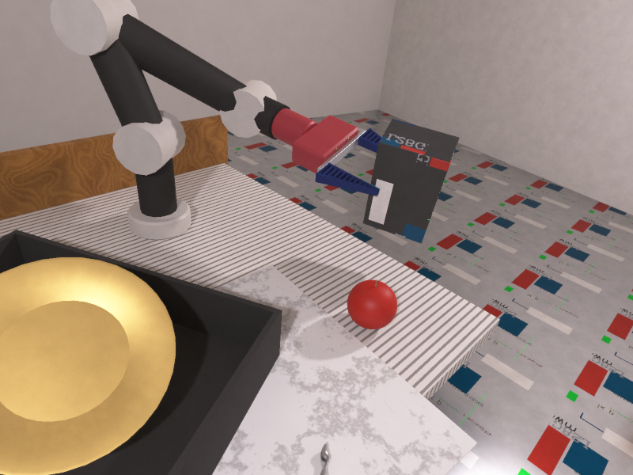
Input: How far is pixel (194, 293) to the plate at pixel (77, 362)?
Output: 15.2cm
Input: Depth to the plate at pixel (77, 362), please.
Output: 41.5cm
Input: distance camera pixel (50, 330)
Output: 42.0cm
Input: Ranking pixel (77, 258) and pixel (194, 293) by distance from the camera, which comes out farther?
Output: pixel (194, 293)
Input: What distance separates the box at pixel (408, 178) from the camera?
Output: 61.2cm
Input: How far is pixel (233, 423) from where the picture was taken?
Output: 43.9cm
